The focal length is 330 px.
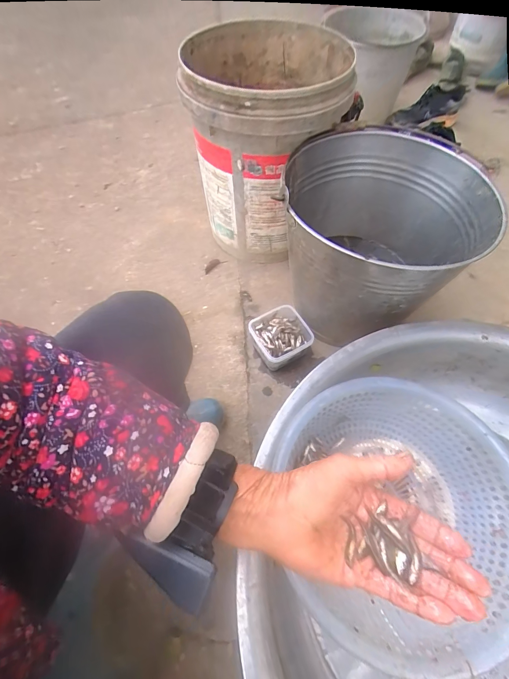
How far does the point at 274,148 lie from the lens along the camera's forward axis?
0.564 m

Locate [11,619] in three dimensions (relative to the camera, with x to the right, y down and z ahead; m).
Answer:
(-0.188, 0.217, 0.255)

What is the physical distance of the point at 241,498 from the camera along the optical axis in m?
0.234

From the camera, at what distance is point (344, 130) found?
0.588 meters

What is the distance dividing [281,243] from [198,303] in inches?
9.24

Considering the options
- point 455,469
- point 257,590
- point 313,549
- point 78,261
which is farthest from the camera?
point 78,261

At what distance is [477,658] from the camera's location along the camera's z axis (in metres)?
0.325

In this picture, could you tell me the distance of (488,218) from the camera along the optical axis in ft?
1.646

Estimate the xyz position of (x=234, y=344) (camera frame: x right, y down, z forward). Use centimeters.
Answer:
(-4.3, 1.0, 68.8)

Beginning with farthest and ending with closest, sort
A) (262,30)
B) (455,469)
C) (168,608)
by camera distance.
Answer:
1. (262,30)
2. (168,608)
3. (455,469)

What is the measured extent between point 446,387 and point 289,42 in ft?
2.456

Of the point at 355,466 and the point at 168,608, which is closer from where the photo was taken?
the point at 355,466

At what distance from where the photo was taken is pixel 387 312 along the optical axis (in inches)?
21.18

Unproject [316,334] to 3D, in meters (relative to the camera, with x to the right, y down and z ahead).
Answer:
(0.127, -0.011, 0.674)

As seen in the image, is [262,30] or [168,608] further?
[262,30]

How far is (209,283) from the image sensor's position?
2.576 ft

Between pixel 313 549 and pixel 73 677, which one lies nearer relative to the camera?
pixel 313 549

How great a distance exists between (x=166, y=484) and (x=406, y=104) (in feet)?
5.650

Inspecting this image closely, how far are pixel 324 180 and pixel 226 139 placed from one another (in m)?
0.198

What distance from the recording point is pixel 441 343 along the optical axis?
0.520 metres

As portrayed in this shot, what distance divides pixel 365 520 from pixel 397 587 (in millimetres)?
42

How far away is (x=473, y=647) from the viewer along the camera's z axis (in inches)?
13.22
